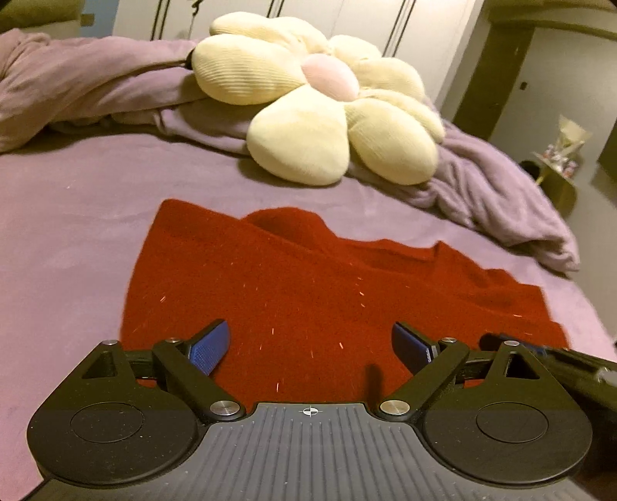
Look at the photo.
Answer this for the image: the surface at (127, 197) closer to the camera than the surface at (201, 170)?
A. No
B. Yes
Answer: B
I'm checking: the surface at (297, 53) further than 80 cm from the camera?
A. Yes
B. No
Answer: B
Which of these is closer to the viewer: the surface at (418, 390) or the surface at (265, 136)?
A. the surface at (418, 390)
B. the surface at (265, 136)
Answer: A
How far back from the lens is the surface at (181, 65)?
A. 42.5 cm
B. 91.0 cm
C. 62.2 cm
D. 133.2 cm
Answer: A
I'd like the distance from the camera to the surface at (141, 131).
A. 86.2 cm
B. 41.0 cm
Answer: B
